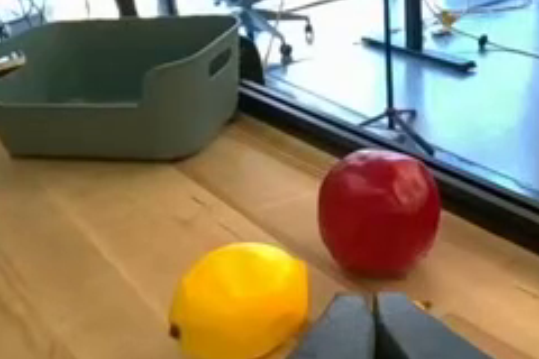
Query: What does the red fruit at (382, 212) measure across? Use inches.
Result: about 2.6 in
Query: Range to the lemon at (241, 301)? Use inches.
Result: about 12.5 in
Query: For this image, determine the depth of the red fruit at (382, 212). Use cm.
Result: about 36.7 cm
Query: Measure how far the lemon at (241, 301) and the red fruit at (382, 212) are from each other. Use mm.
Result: about 92 mm
